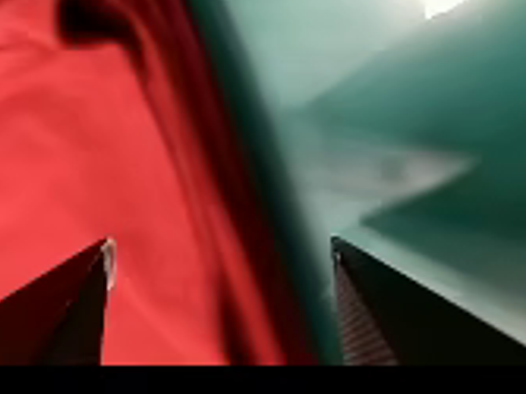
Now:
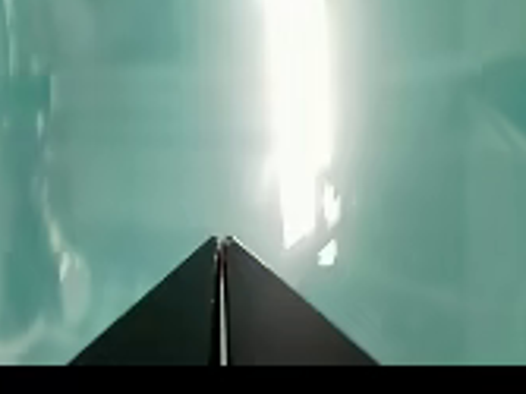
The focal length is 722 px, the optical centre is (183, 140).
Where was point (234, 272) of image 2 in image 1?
on the gripper
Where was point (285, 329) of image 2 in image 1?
on the gripper
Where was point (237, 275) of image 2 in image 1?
on the gripper
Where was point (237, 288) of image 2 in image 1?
on the gripper
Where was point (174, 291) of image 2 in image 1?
on the gripper
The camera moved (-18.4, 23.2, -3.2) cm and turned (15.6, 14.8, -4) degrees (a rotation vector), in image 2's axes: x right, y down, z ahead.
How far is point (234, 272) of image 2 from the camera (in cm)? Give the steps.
Same point in image 1: it moves with the camera, so can't triangulate
Depth by eye: about 14.3 cm
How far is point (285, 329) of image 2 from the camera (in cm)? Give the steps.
Same point in image 1: it moves with the camera, so can't triangulate
Depth by eye: about 11.7 cm
